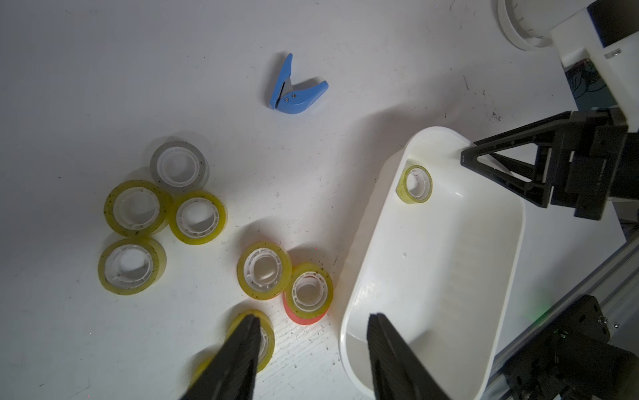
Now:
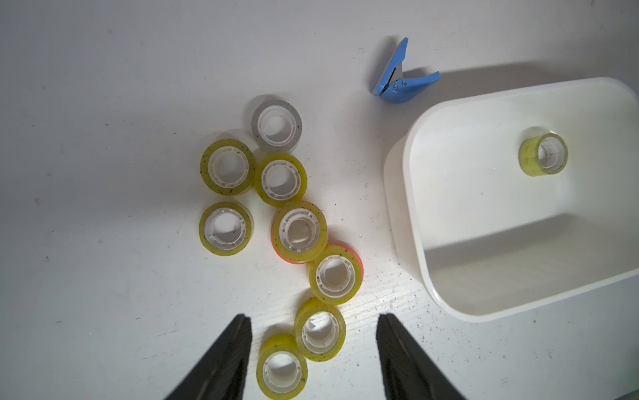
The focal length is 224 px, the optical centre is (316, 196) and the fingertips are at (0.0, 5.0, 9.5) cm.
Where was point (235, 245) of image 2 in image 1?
[143, 280]
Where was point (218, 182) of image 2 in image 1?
[124, 224]
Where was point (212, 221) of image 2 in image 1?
[115, 261]
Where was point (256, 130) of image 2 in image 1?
[156, 176]
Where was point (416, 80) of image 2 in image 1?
[306, 91]
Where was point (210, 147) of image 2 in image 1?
[117, 187]
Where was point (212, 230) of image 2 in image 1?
[116, 270]
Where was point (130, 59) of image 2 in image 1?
out of view
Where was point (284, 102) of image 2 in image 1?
[183, 142]
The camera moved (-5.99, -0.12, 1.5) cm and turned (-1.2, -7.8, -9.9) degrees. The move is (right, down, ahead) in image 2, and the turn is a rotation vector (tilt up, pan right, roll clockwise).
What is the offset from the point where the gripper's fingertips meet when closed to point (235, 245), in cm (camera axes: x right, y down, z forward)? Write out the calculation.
Same point in image 1: (143, 280)
Lens distortion: small
Corrected for the turn = (143, 280) rotated by (1.2, 7.8, 9.9) degrees = (178, 242)
Parallax in x = 178 - 235 = -57 px
Pixels from centre = 178 - 316 = -138 px
Depth = (focal length * move right - pixels from centre * move ahead) / parallax = (224 * (-5.99) - (-138) * 1.5) / (-57) = (-1341.76 - (-207)) / (-57) = -1134.76 / (-57) = 19.9 cm
Right of the camera: about -7.2 cm
Down from the camera: about 4.0 cm
From the fingertips = (right, down, depth) - fingertips = (-7.2, 4.0, 19.9) - (0.0, 5.0, 9.5) = (-7.2, -1.0, 10.4) cm
Would closing now pinch that exact spot? no
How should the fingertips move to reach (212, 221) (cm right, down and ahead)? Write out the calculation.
Same point in image 1: (115, 261)
Lens distortion: small
Corrected for the turn = (115, 261) rotated by (1.2, 7.8, 9.9) degrees = (158, 220)
Parallax in x = 158 - 212 = -54 px
Pixels from centre = 158 - 316 = -158 px
Depth = (focal length * move right - pixels from centre * move ahead) / parallax = (224 * (-5.99) - (-158) * 1.5) / (-54) = (-1341.76 - (-237)) / (-54) = -1104.76 / (-54) = 20.5 cm
Right of the camera = (x - centre x) * depth / focal length = (212 - 316) * 20.5 / 224 = -9.5 cm
Down from the camera = (y - centre y) * depth / focal length = (221 - 196) * 20.5 / 224 = 2.3 cm
From the fingertips = (right, down, depth) - fingertips = (-9.5, 2.3, 20.5) - (0.0, 5.0, 9.5) = (-9.5, -2.7, 11.0) cm
Would closing now pinch that exact spot? no
